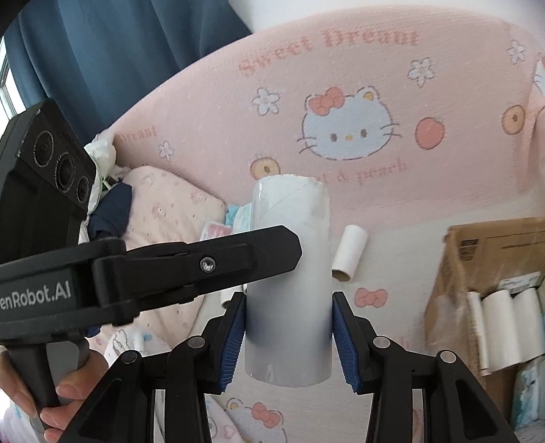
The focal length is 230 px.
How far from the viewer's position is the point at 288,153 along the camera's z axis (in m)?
0.460

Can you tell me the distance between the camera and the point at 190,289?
7.1 centimetres

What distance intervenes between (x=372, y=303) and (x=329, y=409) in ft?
0.586

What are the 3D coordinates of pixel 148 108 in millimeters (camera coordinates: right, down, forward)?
(-317, -290, 486)

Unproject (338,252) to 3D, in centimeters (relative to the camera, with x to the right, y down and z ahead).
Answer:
(11.3, 5.3, 38.5)

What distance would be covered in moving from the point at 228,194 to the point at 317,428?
1.680ft

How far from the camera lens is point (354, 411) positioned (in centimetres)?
22.4

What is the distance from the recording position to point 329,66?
34.6 cm

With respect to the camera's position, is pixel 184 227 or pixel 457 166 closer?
pixel 457 166

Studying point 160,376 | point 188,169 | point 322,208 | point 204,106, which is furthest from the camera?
point 188,169

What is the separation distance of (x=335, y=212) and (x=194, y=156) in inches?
13.84

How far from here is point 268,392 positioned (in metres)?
0.288

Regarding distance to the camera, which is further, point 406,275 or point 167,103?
point 167,103

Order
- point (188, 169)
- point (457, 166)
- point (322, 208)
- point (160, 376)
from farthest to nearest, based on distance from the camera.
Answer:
point (188, 169)
point (457, 166)
point (322, 208)
point (160, 376)

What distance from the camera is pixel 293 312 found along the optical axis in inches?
3.90

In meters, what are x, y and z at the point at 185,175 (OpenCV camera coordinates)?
(-0.224, -0.121, 0.569)

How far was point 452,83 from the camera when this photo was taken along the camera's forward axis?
280 millimetres

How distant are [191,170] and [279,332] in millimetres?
535

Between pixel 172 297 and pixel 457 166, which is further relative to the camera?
pixel 457 166

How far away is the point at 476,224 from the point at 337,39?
36.7 cm

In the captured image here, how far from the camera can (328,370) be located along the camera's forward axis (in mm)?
97

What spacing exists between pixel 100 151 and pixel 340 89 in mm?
591

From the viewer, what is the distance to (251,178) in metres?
0.514
